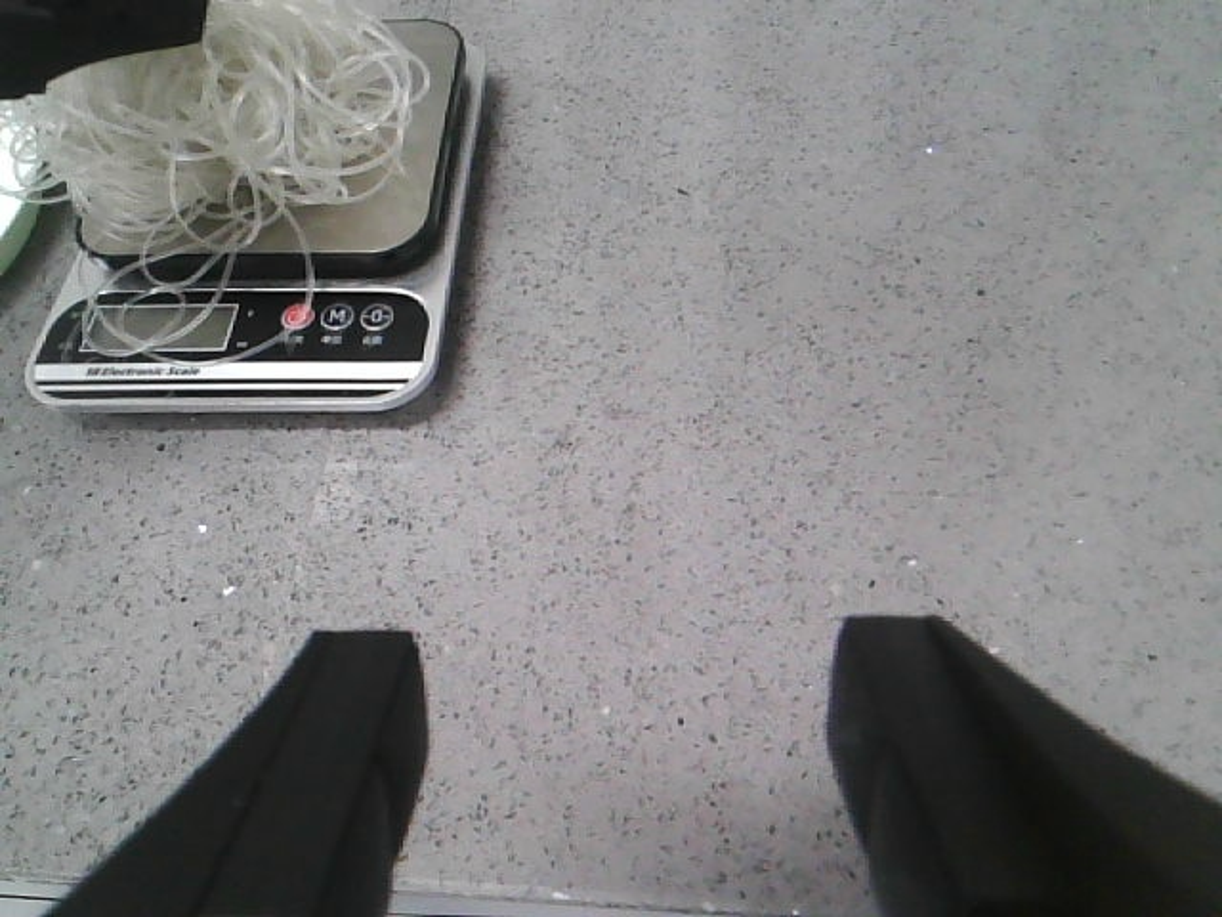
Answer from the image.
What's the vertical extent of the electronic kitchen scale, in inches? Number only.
1.5
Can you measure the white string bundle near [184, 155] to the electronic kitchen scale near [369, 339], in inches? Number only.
3.5
